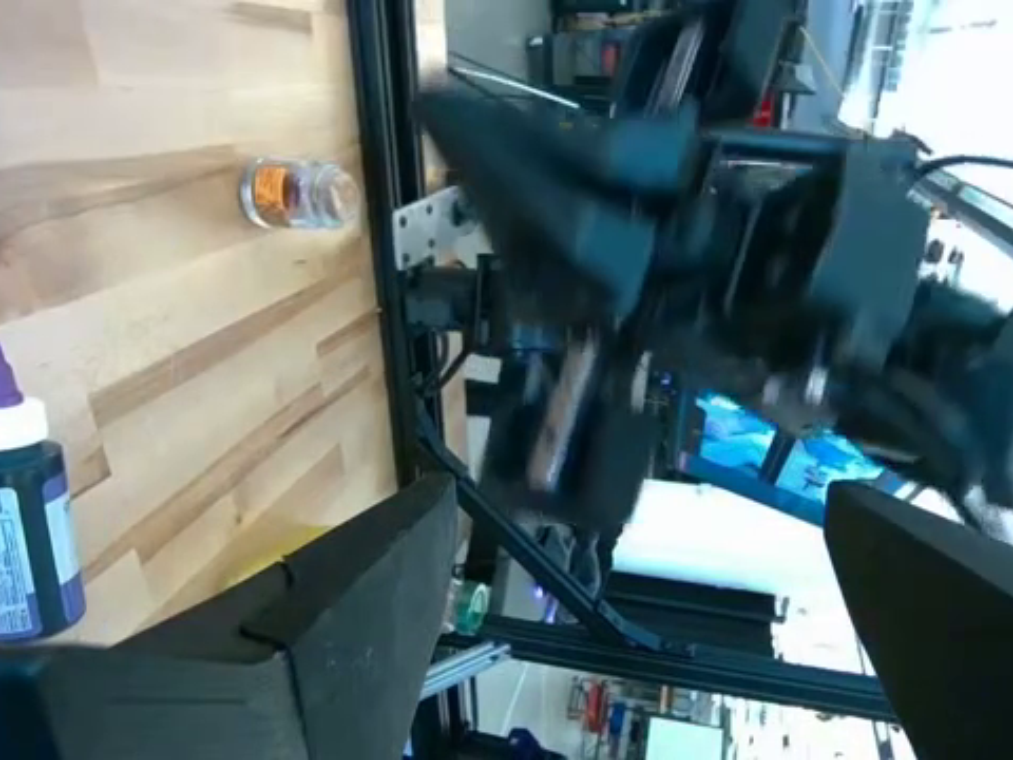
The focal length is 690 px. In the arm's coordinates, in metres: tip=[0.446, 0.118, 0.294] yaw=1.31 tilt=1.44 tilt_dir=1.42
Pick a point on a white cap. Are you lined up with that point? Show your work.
White cap: at (7, 429)
Going straight down, the gripper lands: left of the picture
Gap right in the picture: about 0.111 m
Gap up in the picture: about -0.031 m
Picture right, in the arm's axes = (cos(yaw), sin(yaw)) = (cos(1.31), sin(1.31)) = (0.258, 0.966)
Picture up, in the arm's axes = (-sin(yaw), cos(yaw)) = (-0.966, 0.258)
Move = gap right * picture right + gap up * picture up = 0.111 * (0.258, 0.966) + (-0.031) * (-0.966, 0.258) = (0.059, 0.099) m
Goal = tip + move = (0.446, 0.118) + (0.059, 0.099) = (0.505, 0.217) m
Distance to move = sqrt(0.059^2 + 0.099^2) = 0.115 m
Lined up (within 0.02 m)? 0.115 >= 0.02, so no
